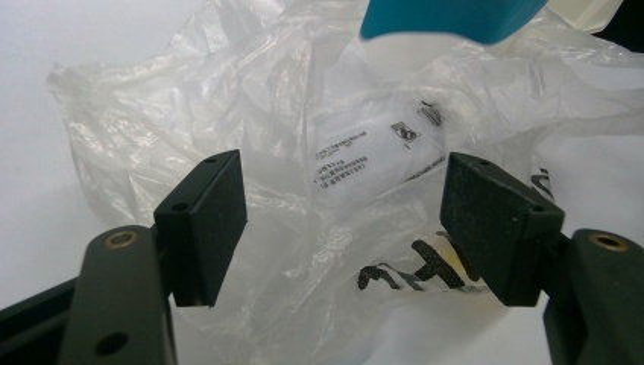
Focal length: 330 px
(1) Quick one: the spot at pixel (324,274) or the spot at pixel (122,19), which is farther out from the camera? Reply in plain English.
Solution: The spot at pixel (122,19), it's more distant.
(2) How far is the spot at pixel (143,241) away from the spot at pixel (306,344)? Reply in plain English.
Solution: Around 0.11 metres, point to point.
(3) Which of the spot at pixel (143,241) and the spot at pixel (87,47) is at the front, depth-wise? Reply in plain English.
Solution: Looks like the spot at pixel (143,241).
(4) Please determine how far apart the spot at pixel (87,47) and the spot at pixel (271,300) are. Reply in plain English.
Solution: Looks like 0.23 metres.
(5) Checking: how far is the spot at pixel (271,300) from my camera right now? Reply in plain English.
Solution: The camera is 0.16 metres from the spot at pixel (271,300).
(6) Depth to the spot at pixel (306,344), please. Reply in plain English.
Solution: Roughly 0.15 metres.
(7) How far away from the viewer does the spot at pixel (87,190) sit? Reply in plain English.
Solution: Looks like 0.17 metres.
